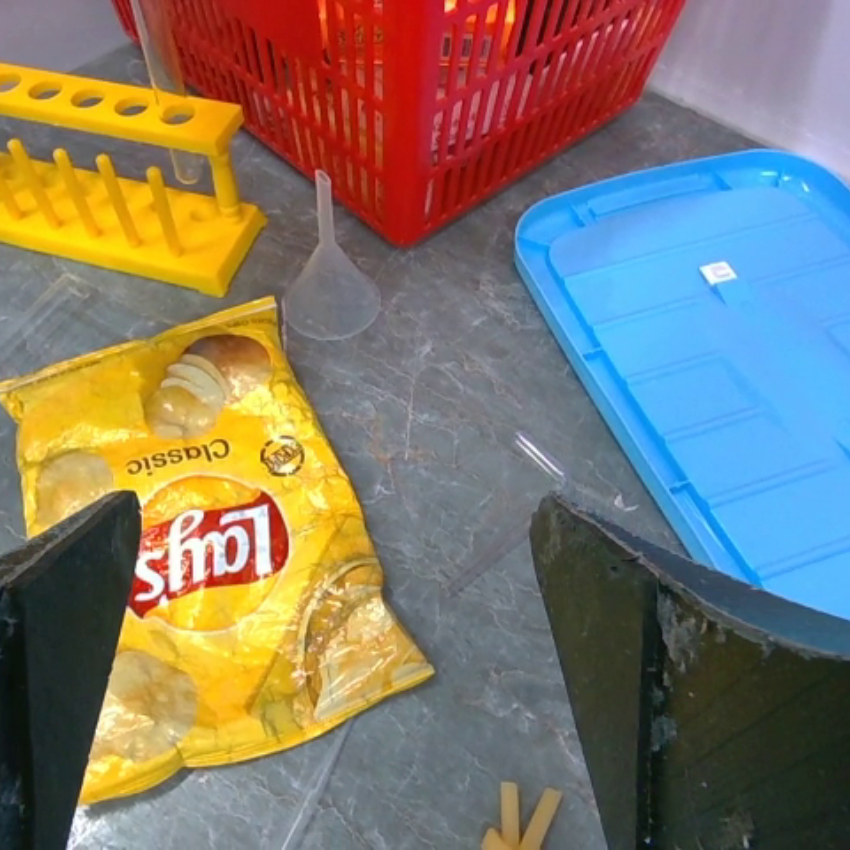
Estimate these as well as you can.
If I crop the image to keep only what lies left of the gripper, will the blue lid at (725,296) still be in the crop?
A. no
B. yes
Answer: A. no
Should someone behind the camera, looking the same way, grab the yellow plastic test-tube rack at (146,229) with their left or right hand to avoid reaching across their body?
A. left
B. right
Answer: A. left
